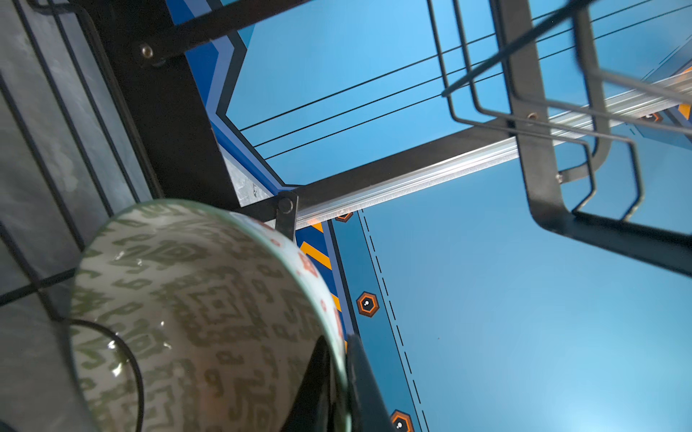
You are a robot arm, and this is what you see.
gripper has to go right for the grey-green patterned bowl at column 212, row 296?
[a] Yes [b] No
b
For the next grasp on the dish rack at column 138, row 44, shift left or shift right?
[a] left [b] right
a
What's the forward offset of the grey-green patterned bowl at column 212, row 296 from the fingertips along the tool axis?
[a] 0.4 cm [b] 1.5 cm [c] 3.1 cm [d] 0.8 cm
c
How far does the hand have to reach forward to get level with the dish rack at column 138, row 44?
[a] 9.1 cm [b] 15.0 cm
a
